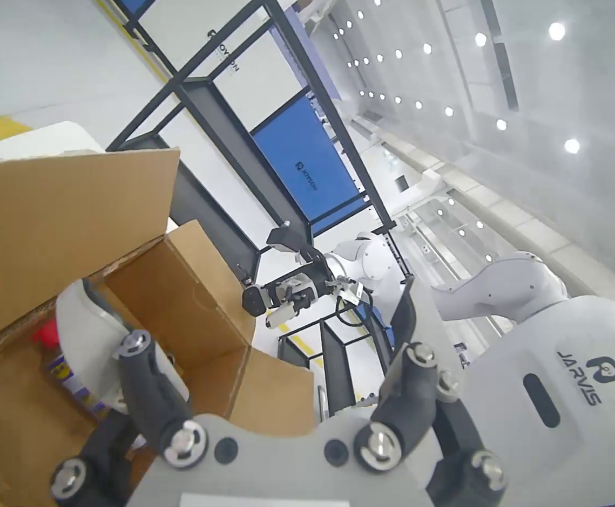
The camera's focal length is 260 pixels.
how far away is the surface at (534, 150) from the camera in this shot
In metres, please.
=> 4.651 m
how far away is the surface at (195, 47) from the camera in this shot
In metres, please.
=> 2.270 m
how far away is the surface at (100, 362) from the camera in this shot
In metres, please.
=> 0.067 m
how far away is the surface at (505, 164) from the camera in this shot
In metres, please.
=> 5.266 m
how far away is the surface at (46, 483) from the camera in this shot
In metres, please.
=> 0.210 m
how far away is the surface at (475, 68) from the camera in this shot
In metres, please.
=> 4.755 m
